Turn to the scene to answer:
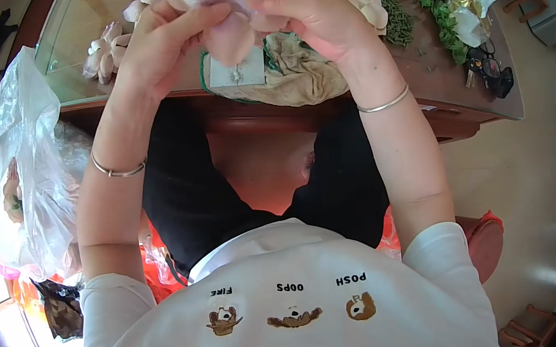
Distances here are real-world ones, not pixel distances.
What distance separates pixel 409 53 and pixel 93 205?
1.751 ft

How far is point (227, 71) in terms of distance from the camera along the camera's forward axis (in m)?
0.34

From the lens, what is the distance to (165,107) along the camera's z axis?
0.38 metres

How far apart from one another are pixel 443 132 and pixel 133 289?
0.85m

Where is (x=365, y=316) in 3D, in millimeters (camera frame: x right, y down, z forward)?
(77, 127, 184)

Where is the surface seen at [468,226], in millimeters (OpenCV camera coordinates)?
(615, 177, 619)

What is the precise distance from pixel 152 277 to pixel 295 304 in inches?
23.41

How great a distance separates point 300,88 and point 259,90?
6.1 centimetres

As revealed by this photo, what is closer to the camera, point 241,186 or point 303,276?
point 303,276

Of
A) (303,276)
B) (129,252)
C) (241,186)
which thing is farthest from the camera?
(241,186)

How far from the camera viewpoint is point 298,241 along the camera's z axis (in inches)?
13.09

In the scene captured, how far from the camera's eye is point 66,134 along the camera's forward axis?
1.254 ft

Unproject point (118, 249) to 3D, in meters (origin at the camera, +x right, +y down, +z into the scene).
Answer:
(-0.198, 0.096, 0.253)

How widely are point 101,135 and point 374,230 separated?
47.8cm

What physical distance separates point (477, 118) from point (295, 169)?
2.002 ft

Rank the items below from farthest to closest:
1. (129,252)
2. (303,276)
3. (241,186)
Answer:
(241,186)
(129,252)
(303,276)

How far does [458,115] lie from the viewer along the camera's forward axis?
1.606ft

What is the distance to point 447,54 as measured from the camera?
1.270 feet

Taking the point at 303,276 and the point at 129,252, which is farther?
the point at 129,252

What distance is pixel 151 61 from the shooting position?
160 mm

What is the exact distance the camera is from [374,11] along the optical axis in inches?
13.73

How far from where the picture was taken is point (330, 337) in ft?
0.54
